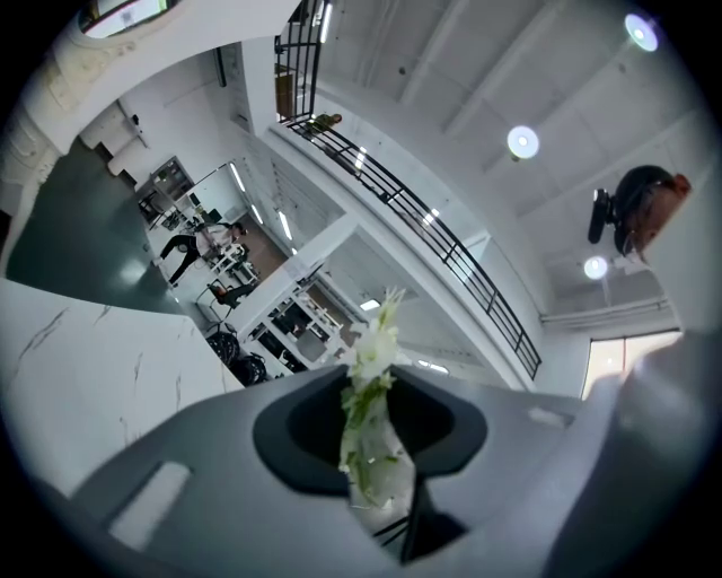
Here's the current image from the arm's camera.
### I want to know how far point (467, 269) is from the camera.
Approximately 3.09 meters.

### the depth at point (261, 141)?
Roughly 2.28 meters.

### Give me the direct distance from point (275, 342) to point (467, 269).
Roughly 3.67 meters in a straight line.

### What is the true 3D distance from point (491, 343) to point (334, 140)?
Roughly 4.88 meters in a straight line.

